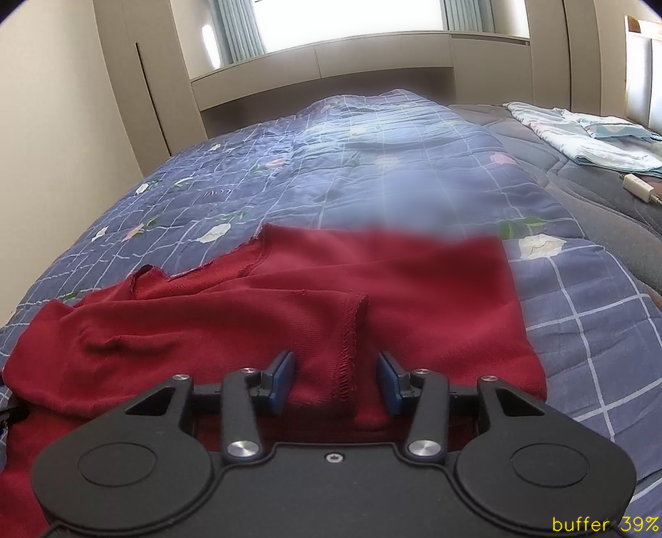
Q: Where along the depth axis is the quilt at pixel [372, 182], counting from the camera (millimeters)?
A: 376 mm.
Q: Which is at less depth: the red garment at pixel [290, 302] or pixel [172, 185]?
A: The red garment at pixel [290, 302].
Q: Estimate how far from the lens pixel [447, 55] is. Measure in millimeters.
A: 1162 mm.
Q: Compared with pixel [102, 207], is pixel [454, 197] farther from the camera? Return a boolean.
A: False
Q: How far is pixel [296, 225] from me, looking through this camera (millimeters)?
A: 326 mm.
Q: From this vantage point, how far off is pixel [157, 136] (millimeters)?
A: 1486 mm.
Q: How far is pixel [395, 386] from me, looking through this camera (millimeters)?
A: 101 mm.
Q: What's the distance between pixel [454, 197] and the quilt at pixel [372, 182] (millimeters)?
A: 110 mm.
